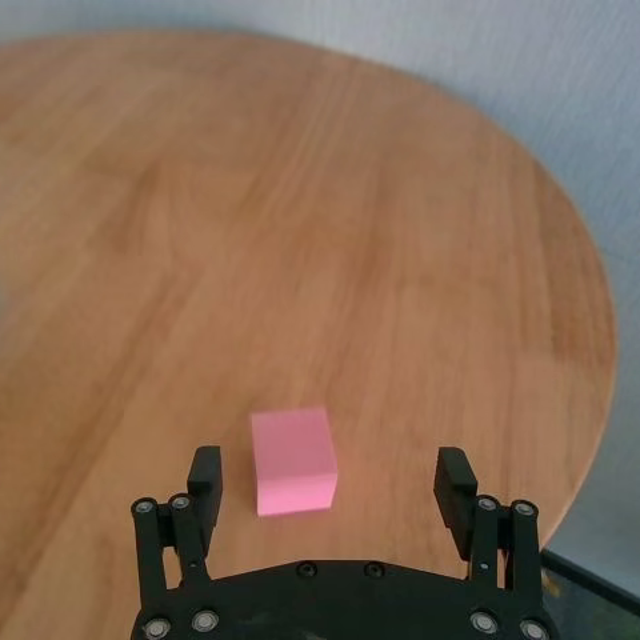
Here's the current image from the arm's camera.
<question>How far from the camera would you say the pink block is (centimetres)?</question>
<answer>20.0 centimetres</answer>
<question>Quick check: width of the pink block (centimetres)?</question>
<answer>3.0 centimetres</answer>
